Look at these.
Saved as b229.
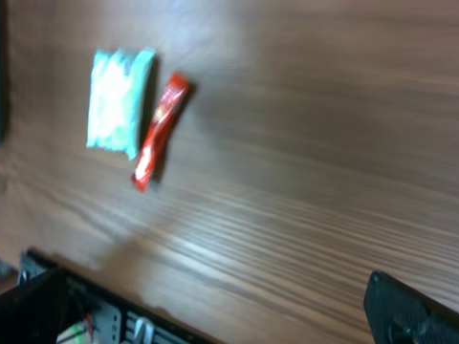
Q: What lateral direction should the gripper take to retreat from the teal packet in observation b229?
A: Right.
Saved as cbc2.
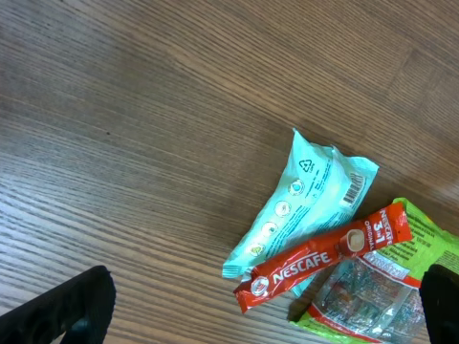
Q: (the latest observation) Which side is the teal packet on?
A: Right.
